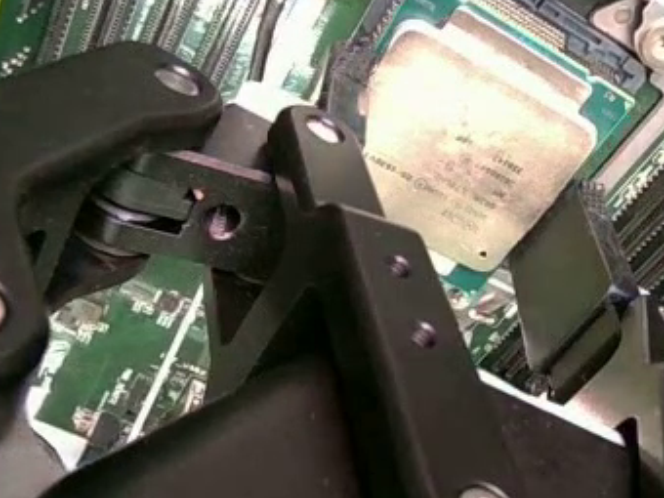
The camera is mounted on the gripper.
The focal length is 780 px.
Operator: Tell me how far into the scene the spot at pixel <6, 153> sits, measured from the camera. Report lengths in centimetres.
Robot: 8.2
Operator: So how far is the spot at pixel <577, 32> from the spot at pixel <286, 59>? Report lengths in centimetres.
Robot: 5.6
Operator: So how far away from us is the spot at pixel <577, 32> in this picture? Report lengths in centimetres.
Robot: 14.3
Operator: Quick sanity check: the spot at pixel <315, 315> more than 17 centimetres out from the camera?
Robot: No
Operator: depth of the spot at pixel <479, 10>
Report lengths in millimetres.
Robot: 139
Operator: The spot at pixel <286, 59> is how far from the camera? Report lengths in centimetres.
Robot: 15.5
